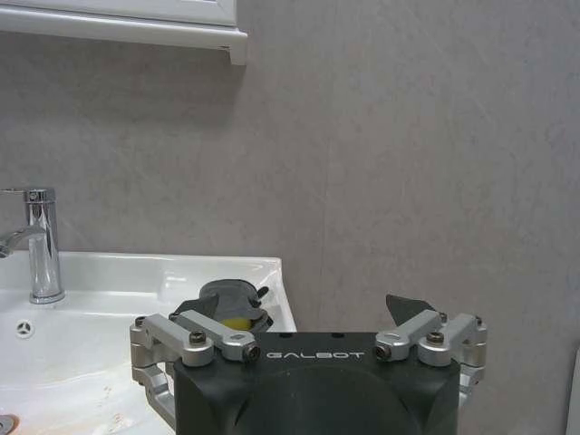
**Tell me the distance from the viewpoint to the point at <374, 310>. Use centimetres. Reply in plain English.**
Along the camera's viewing axis, the point at <374, 310> is 74.8 centimeters out.

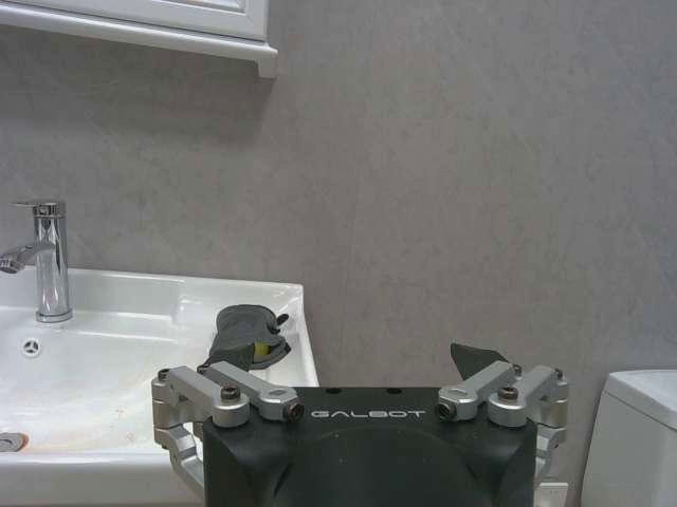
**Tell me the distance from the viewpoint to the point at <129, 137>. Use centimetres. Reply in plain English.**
Along the camera's viewing axis, the point at <129, 137> is 70.3 centimeters out.

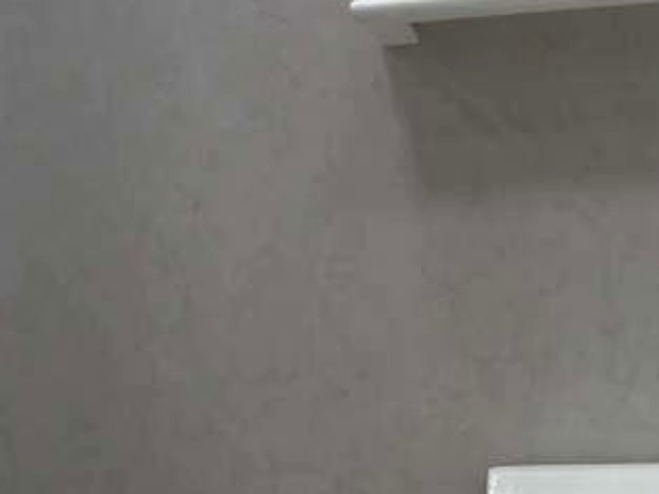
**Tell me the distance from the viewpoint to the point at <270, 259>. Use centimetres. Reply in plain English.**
Along the camera's viewing axis, the point at <270, 259> is 74.5 centimeters out.

